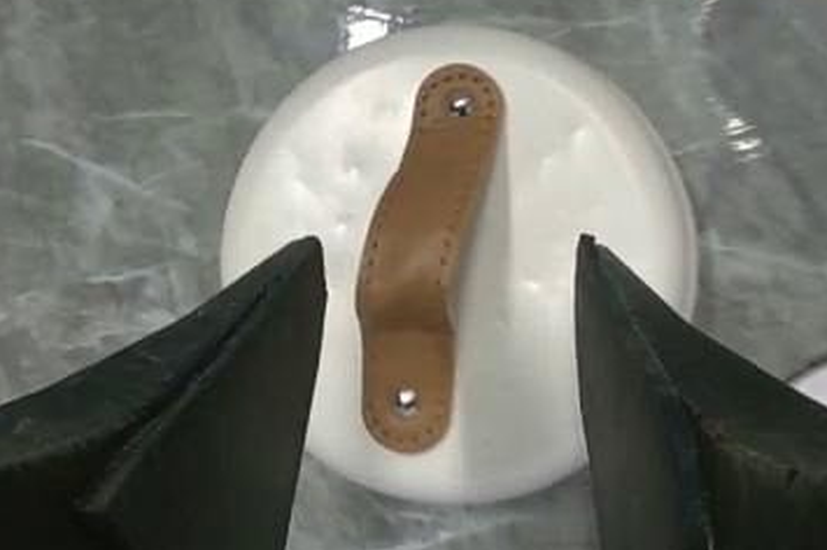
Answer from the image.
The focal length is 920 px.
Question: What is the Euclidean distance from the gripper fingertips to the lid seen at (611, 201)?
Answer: ~2.4 inches.

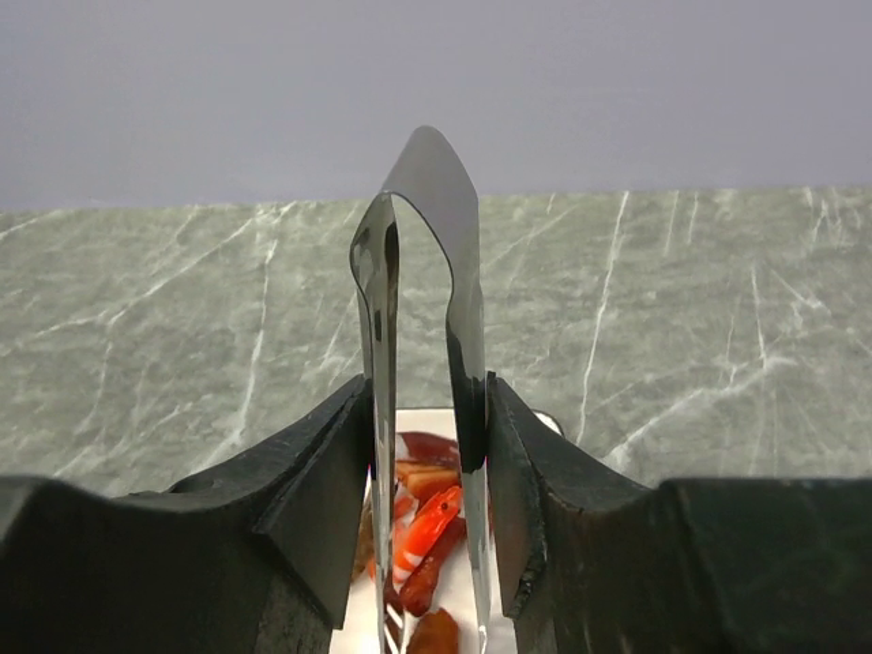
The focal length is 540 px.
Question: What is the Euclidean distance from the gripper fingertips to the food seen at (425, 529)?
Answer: ~6.4 inches.

